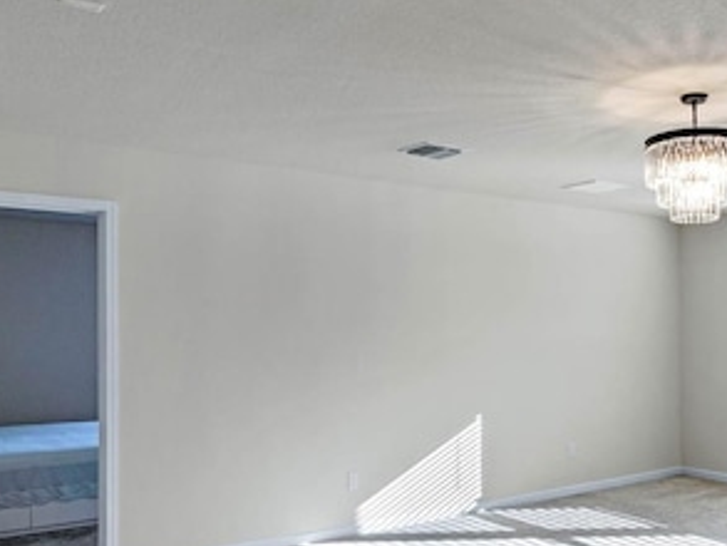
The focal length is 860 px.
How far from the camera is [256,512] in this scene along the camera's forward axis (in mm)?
5404

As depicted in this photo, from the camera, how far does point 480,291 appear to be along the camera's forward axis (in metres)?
6.45

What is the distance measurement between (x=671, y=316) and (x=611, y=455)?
144 centimetres

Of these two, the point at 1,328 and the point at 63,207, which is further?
the point at 1,328

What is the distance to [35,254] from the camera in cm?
807

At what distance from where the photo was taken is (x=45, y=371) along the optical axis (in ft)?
26.2

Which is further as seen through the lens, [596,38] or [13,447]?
[13,447]

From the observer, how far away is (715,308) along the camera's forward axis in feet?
23.6

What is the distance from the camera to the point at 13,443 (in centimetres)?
649

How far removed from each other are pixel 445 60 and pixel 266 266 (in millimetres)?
2514

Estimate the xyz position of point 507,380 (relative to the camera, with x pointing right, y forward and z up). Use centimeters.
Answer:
(112, 654, -84)

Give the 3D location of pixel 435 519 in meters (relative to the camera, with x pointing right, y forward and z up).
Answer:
(0.52, 6.09, -1.79)

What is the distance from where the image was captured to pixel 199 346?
17.5 feet

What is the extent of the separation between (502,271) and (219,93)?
3.18 m

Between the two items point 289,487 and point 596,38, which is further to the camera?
point 289,487

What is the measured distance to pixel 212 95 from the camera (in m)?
4.03

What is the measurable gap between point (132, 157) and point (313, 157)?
39.3 inches

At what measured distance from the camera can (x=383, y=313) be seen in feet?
19.7

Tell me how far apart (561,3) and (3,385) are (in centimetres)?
650

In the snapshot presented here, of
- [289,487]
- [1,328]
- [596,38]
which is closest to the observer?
[596,38]

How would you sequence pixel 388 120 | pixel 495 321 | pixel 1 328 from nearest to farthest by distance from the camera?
pixel 388 120
pixel 495 321
pixel 1 328

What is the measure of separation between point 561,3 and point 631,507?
181 inches

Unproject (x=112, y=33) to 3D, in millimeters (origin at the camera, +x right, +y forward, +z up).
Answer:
(-840, 3256, 818)
